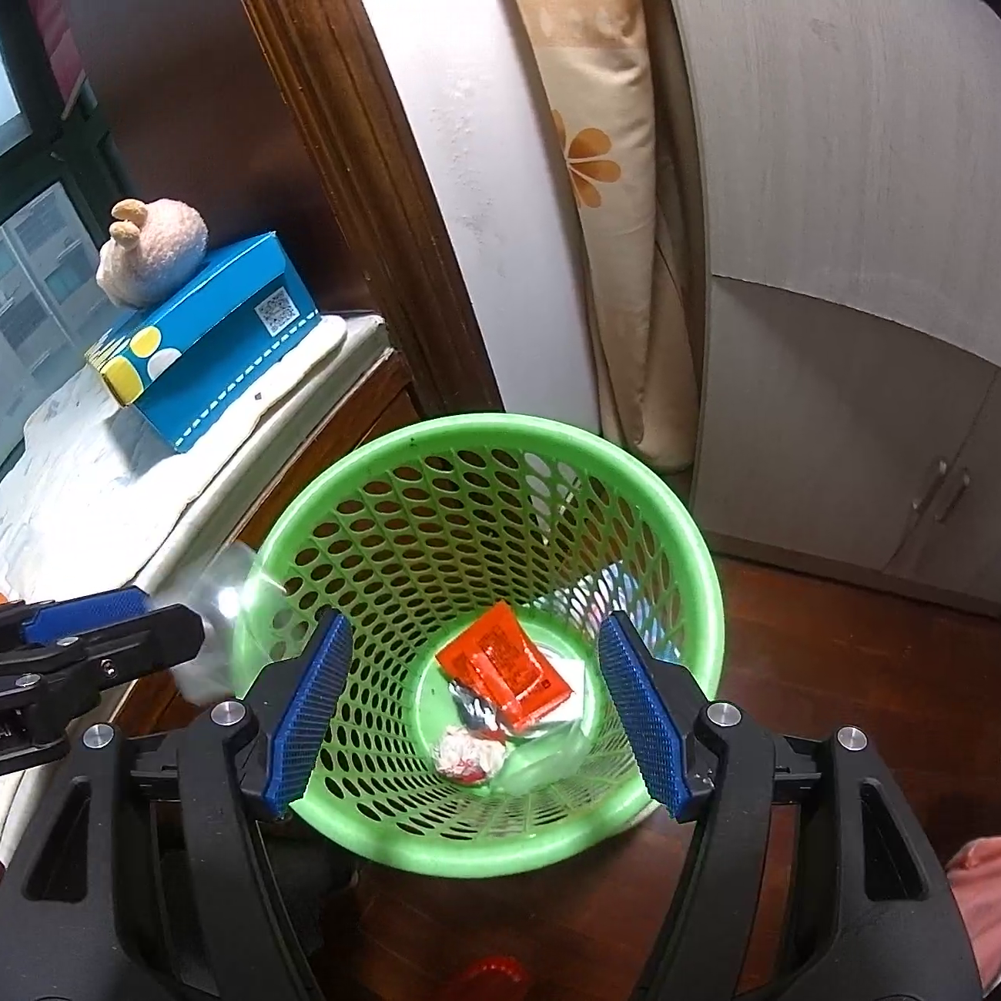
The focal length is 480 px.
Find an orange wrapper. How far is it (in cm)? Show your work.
Location: (494, 658)
Edge pixels: (476, 692), (536, 647)
Size in pixels = sqrt((536 - 476)^2 + (692 - 647)^2) = 75 px
Real size ≈ 6.9 cm
Depth = focal length * real size / size in pixels = 480 * 6.9 / 75 = 44.2 cm
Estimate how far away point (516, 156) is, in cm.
43.6
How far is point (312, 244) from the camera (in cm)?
30.7
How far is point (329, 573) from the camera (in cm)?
32.4
